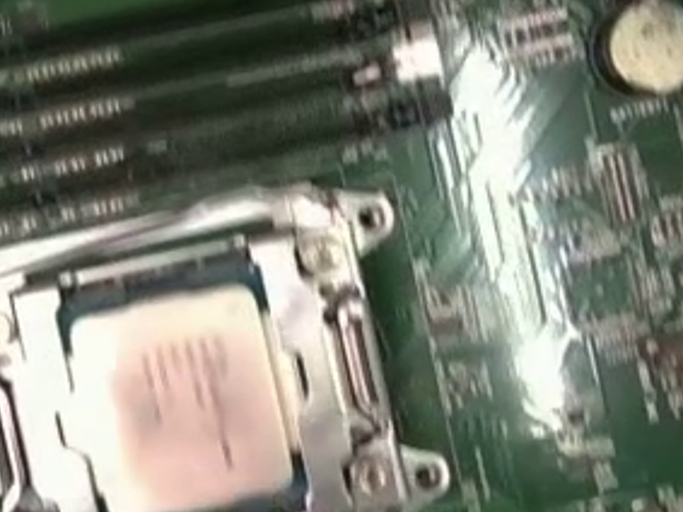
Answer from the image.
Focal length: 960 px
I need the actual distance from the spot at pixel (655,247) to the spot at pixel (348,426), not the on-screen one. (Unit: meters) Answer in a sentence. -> It's about 0.077m.
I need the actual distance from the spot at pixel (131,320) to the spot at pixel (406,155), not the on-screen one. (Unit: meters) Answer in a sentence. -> It's about 0.067m.
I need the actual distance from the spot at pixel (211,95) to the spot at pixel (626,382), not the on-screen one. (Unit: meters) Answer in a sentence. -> It's about 0.108m.
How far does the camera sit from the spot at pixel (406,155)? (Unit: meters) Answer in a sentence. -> The spot at pixel (406,155) sits about 0.207m away.
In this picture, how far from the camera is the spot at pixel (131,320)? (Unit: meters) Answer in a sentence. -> Its depth is about 0.190m.
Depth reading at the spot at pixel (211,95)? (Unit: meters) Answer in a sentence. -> The depth is 0.196m.
